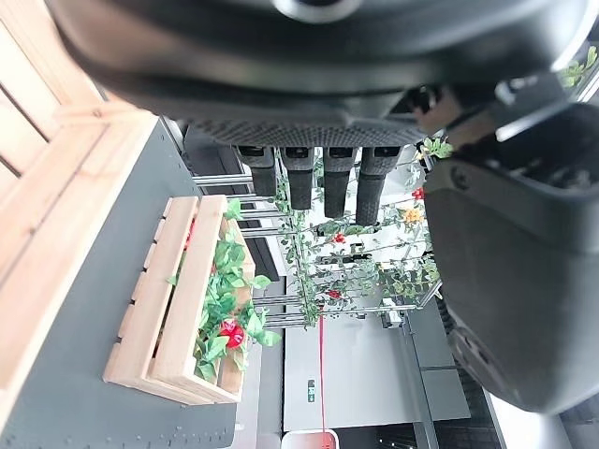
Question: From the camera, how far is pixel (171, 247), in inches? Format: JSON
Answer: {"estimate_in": 23.5}

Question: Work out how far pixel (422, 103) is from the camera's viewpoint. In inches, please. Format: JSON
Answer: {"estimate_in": 2.4}

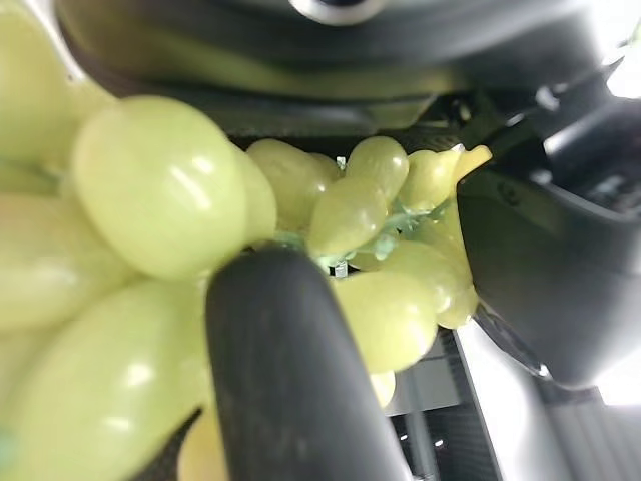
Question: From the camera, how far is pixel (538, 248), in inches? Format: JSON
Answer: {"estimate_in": 2.6}

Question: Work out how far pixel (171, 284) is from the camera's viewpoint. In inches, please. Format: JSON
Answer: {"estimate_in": 2.2}

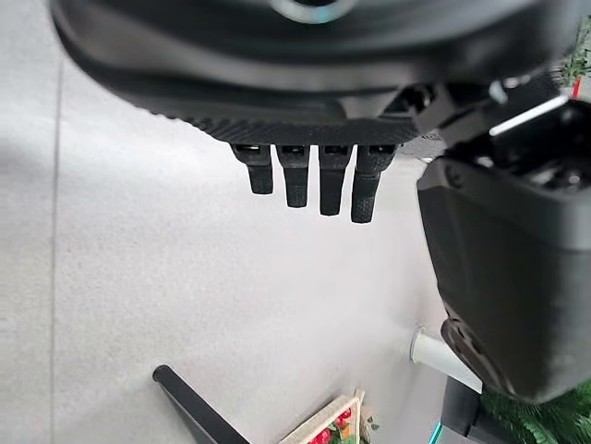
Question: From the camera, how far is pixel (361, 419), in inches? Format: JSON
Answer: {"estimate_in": 50.0}

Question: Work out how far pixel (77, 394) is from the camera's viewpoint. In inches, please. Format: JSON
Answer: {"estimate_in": 18.2}

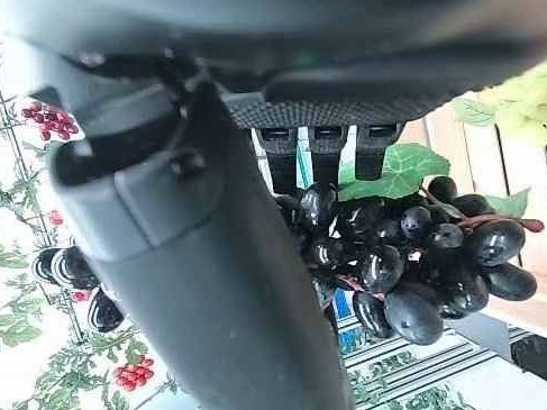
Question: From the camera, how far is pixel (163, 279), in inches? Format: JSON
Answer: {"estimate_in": 2.4}

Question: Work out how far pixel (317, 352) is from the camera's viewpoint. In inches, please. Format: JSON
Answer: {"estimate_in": 3.1}

